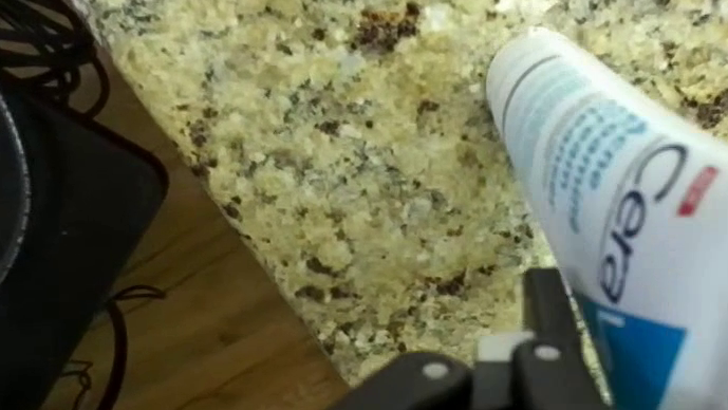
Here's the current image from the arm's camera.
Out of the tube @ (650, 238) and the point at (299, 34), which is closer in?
The tube @ (650, 238)

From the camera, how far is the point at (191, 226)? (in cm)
Around 125.7 cm

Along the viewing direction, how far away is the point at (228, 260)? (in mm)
Around 1273 mm

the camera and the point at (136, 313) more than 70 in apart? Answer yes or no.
No

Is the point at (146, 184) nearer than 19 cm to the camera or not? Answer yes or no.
No

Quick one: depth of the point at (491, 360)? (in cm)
Around 13.3 cm

